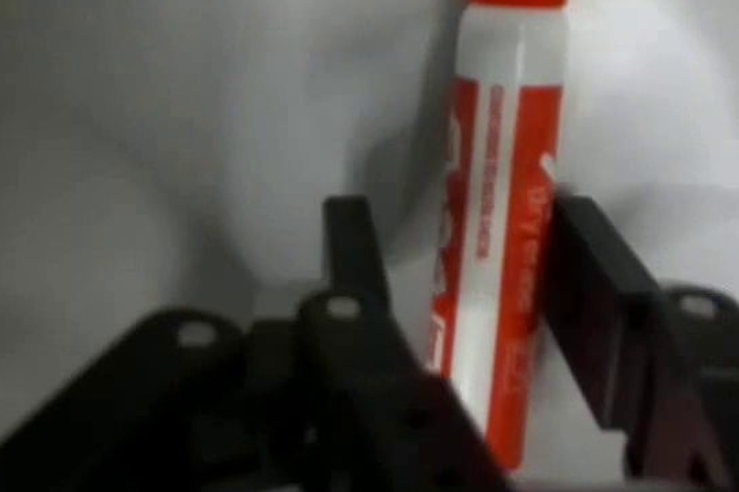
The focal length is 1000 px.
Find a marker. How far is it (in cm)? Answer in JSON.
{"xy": [506, 190], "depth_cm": 15.2}
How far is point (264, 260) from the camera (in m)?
0.180
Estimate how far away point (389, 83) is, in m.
0.172
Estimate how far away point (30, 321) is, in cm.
14.3
